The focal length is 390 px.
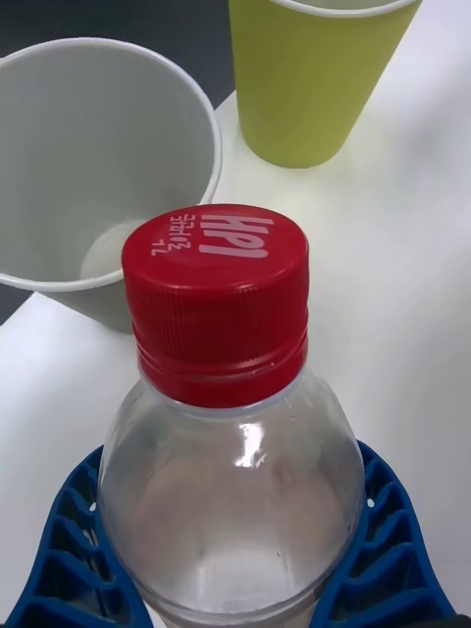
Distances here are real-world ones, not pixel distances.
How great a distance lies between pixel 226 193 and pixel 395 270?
245 mm

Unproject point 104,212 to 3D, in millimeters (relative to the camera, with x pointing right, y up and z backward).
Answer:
(-162, 130, -481)

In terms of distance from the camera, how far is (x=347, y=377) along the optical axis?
0.45m

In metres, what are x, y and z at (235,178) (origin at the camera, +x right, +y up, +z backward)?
(0.002, 0.190, -0.530)

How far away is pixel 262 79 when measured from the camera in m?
0.40

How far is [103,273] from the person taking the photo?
489 millimetres

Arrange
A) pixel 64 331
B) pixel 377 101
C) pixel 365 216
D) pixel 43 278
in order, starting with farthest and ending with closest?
pixel 377 101 > pixel 365 216 > pixel 64 331 > pixel 43 278

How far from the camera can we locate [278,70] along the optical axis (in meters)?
0.38

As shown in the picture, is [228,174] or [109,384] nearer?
[109,384]

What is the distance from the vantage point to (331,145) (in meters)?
0.50

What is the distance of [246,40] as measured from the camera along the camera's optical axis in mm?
376

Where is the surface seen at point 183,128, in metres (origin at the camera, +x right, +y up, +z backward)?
(-0.043, 0.161, -0.329)

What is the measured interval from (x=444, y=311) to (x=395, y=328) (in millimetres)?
69

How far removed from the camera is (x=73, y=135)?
1.204 ft

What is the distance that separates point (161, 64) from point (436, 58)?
0.53 metres

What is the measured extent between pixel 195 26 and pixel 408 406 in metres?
0.65

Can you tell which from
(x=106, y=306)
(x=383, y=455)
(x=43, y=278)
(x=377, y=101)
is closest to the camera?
(x=106, y=306)

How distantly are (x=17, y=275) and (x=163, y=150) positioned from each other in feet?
0.60

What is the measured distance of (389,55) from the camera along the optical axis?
388 mm

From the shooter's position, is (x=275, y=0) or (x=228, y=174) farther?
(x=228, y=174)

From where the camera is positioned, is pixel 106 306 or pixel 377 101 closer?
pixel 106 306

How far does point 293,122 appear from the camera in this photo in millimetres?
441

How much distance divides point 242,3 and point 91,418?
44.1 centimetres
